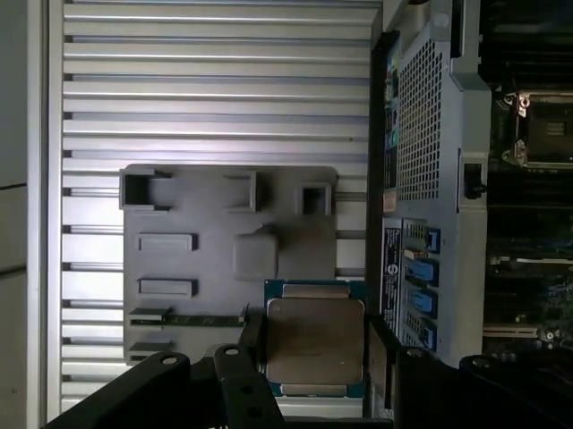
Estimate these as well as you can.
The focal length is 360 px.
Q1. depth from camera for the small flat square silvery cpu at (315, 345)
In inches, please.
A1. 6.1 inches from the camera.

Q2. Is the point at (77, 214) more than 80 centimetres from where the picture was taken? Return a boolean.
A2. false

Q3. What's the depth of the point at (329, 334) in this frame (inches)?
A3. I'd estimate 6.1 inches.

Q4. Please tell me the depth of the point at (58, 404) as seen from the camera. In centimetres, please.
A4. It's 37.4 centimetres away.

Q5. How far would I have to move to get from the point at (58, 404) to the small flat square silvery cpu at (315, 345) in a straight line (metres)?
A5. ~0.367 metres

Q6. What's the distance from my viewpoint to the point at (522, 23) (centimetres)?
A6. Close to 33.1 centimetres.

